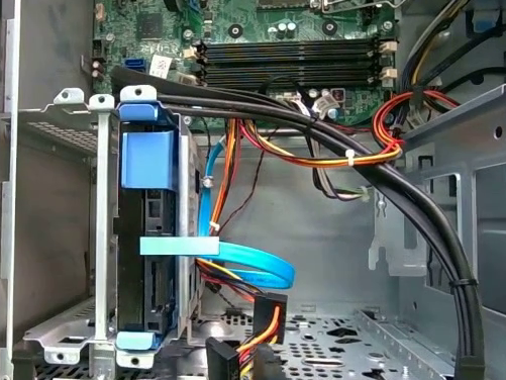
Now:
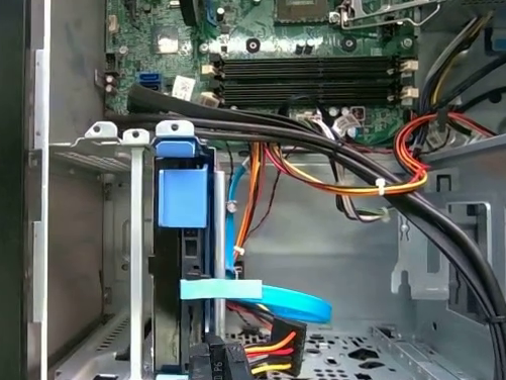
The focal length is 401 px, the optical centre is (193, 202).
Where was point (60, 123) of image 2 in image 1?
[40, 100]
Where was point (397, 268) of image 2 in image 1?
[374, 244]
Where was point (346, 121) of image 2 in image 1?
[326, 102]
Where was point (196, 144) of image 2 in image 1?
[159, 108]
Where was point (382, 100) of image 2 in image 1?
[362, 82]
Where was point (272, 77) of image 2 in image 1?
[253, 60]
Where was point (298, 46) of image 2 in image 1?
[279, 31]
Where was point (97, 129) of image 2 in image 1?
[65, 95]
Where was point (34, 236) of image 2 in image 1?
[3, 196]
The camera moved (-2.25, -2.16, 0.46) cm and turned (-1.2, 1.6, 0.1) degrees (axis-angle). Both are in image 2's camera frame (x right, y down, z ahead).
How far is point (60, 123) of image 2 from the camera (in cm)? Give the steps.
In image 1: (40, 100)
Lens distortion: small
With the camera's turn undone = (40, 100) rotated by (1.2, -1.6, -0.1) degrees = (26, 90)
Parallax in x = 26 - 60 = -34 px
Pixels from centre = 26 - 193 = -167 px
Depth = (focal length * move right - pixels from centre * move ahead) / parallax = (401 * (-2.25) - (-167) * 0.46) / (-34) = (-902.25 - (-76.82)) / (-34) = -825.43 / (-34) = 24.3 cm
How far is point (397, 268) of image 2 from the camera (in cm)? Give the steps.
In image 1: (374, 244)
Lens distortion: small
With the camera's turn undone = (374, 244) rotated by (1.2, -1.6, -0.1) degrees = (360, 235)
Parallax in x = 360 - 397 = -37 px
Pixels from centre = 360 - 193 = 167 px
Depth = (focal length * move right - pixels from centre * move ahead) / parallax = (401 * (-2.25) - 167 * 0.46) / (-37) = (-902.25 - 76.82) / (-37) = -979.07 / (-37) = 26.5 cm
